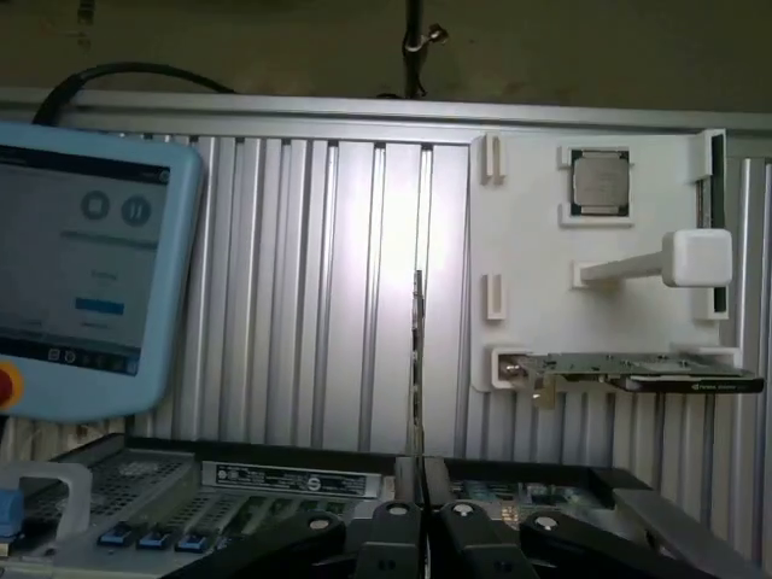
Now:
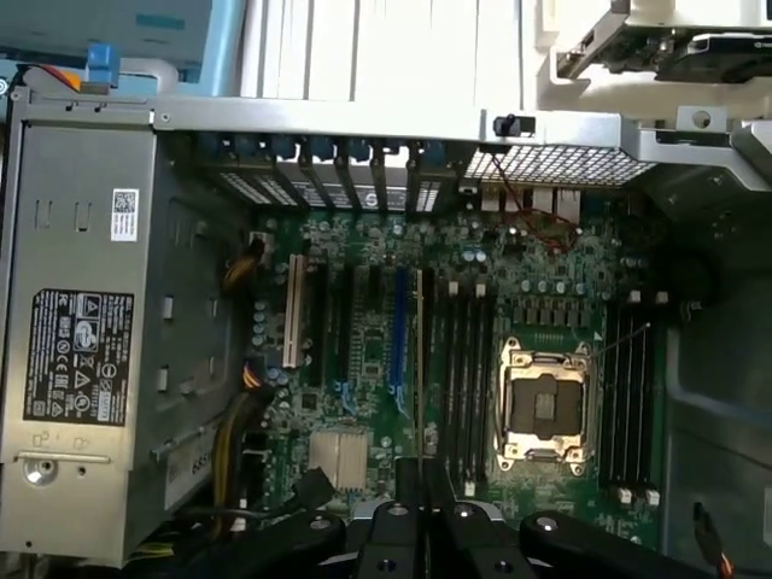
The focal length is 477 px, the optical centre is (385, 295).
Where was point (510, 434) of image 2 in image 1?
out of view
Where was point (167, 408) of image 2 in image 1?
out of view
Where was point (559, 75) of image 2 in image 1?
[499, 375]
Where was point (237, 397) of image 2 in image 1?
out of view
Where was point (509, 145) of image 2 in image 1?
out of view
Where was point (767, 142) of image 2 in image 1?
out of view
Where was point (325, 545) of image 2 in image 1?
on the gripper
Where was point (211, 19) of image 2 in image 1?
[148, 305]
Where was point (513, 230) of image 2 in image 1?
hidden
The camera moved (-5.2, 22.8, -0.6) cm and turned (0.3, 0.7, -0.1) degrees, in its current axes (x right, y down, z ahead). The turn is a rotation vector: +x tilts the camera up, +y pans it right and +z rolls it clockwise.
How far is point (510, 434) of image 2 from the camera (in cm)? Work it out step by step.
In image 1: out of view, so can't triangulate
Depth ≈ 36.5 cm
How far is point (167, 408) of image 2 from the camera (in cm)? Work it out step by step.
In image 1: out of view, so can't triangulate
Depth ≈ 26.0 cm
